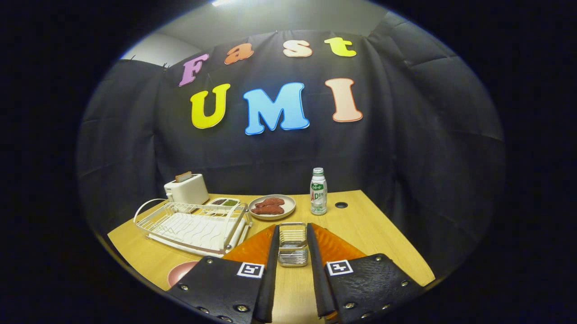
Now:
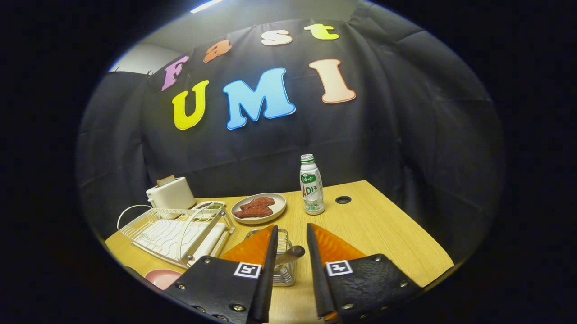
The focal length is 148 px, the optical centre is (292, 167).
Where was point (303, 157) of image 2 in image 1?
[315, 170]
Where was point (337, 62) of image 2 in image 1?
[350, 82]
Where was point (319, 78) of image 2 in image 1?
[332, 96]
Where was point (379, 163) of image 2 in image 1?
[374, 175]
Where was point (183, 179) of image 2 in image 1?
[200, 176]
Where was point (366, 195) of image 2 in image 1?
[360, 203]
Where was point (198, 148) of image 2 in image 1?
[215, 148]
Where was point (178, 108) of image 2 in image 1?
[197, 107]
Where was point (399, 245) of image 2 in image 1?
[381, 241]
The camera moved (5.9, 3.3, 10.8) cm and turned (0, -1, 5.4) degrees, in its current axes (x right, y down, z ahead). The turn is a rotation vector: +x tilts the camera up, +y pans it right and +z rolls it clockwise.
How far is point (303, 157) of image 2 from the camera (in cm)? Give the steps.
In image 1: (315, 170)
Lens distortion: small
Corrected for the turn = (315, 170) rotated by (0, 1, -5.4) degrees = (318, 168)
Disparity in x = 318 - 303 = 15 px
Pixels from centre = 318 - 292 = 26 px
Depth = (focal length · move right - pixels from centre · move ahead) / disparity = (148 · 5.9 - 26 · 10.8) / 15 = (873.2 - 280.8) / 15 = 592.4 / 15 = 39.5 cm
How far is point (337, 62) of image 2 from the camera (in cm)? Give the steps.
In image 1: (350, 82)
Lens distortion: too large to triangulate
Depth ≈ 52.5 cm
